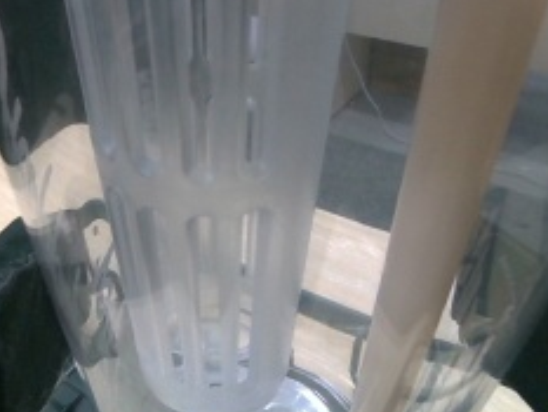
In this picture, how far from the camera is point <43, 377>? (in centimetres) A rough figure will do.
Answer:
Roughly 8 centimeters.
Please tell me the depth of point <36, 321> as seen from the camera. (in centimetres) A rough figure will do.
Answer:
Roughly 7 centimeters.
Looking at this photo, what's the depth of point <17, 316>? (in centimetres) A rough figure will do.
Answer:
Roughly 7 centimeters.
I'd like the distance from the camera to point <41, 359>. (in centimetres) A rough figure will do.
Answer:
Roughly 7 centimeters.
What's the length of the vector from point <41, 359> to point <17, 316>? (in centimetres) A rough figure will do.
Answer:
Roughly 1 centimeter.
